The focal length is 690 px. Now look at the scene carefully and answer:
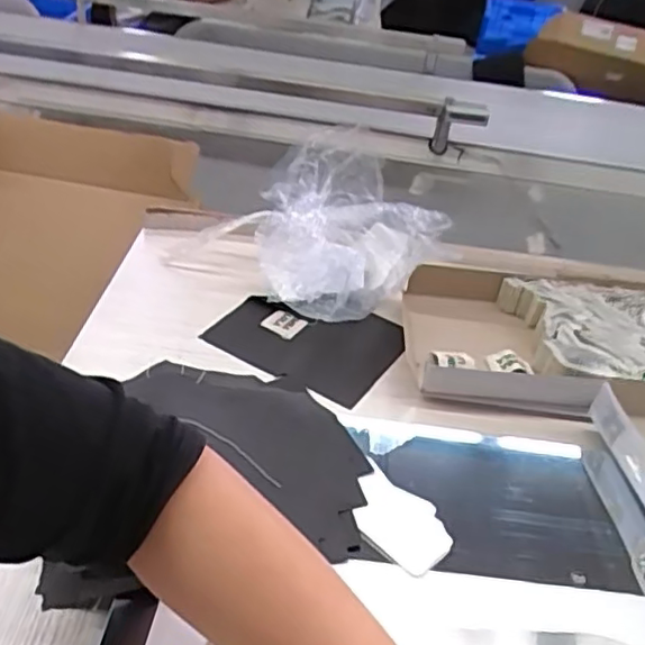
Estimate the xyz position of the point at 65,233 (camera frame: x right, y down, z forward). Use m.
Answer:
(-0.331, -0.115, 0.884)

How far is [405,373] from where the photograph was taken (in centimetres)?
63.7

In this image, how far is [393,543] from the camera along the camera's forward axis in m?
0.459

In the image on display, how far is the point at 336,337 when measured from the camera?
2.232 ft

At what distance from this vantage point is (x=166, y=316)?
2.151 feet

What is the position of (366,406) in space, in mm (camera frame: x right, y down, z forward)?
(39, 74, 607)

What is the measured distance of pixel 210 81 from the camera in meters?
1.096

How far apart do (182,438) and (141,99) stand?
874 mm

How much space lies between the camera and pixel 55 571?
423 millimetres

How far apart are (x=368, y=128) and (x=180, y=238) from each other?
1.782 feet

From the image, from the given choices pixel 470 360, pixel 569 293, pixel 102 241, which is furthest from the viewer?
pixel 102 241

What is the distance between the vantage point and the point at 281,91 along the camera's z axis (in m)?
1.090

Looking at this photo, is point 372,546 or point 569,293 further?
point 569,293

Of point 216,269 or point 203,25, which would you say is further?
point 203,25

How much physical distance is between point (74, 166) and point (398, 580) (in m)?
0.679

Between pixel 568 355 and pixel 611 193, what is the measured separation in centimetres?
64.6

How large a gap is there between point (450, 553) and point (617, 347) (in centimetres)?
31.1

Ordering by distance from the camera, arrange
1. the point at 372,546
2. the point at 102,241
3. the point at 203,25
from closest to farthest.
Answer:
the point at 372,546, the point at 102,241, the point at 203,25

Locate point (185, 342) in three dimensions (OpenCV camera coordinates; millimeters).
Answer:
(-127, 18, 636)

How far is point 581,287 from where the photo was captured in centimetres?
73.5

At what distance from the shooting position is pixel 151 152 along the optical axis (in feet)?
2.858

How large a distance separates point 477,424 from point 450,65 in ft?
4.060
